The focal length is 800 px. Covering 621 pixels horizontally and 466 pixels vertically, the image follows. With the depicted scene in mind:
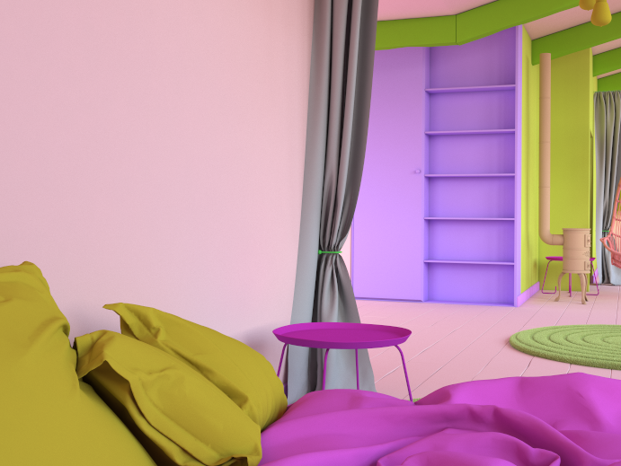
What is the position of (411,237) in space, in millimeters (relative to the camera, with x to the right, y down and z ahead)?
(1106, 49, 8735)

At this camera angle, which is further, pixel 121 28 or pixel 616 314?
pixel 616 314

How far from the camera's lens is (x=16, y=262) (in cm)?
225

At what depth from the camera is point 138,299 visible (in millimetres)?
2809

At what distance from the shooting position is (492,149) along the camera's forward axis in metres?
8.64

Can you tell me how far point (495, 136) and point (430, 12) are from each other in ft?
5.59

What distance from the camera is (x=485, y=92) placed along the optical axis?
28.4 ft

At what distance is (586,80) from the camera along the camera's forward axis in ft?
33.2

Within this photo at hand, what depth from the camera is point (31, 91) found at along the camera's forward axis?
2.28 m

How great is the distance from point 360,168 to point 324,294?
69cm

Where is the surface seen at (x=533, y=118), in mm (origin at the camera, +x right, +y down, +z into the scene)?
(2733, -1399, 9665)

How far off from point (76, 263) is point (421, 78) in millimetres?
6708

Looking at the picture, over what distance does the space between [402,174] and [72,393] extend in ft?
24.1

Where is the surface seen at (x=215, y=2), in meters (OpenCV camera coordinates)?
(-0.39, -0.95, 3.27)

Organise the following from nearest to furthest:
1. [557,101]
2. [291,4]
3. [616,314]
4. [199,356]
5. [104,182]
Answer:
1. [199,356]
2. [104,182]
3. [291,4]
4. [616,314]
5. [557,101]

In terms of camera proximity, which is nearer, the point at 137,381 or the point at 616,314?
the point at 137,381

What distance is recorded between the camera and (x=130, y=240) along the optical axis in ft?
9.03

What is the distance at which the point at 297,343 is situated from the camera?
10.6 ft

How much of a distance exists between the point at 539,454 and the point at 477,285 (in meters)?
7.01

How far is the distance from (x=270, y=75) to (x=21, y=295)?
220 centimetres

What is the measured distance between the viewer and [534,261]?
9.90 metres

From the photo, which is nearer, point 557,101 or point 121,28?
point 121,28

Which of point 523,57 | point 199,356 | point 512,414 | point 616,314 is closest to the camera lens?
point 512,414
